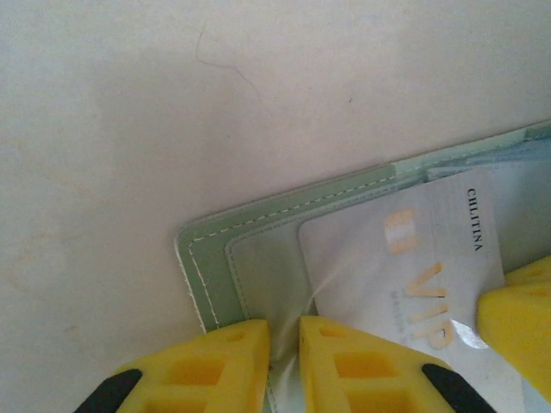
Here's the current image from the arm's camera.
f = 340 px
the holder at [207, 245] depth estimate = 7.7 cm
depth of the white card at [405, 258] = 9.2 cm
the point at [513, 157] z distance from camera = 9.3 cm
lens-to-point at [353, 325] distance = 9.3 cm
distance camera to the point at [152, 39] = 6.3 cm
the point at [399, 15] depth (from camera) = 7.4 cm
